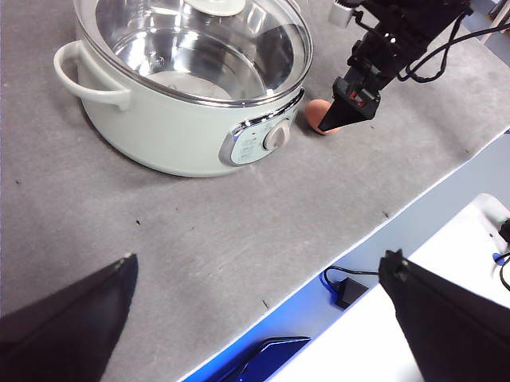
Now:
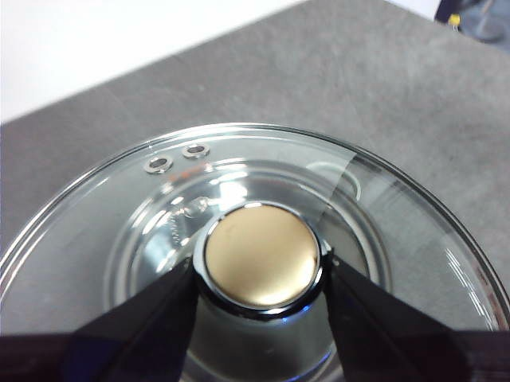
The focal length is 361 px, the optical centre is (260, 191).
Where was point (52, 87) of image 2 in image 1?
out of view
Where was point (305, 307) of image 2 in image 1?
moved
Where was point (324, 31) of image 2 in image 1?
out of view
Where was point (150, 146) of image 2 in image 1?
out of view
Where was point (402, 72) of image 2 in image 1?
out of view
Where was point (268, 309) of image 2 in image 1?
out of view
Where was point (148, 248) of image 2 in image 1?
out of view
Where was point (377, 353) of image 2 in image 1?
on the gripper
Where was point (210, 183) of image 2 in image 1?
out of view
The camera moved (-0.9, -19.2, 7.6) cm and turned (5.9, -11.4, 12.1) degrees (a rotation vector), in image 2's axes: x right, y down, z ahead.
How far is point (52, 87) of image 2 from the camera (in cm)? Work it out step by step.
Match in image 1: out of view, so can't triangulate
Depth ≈ 63.3 cm
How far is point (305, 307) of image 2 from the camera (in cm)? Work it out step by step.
Match in image 1: it moved, so can't triangulate
Depth ≈ 10.5 cm
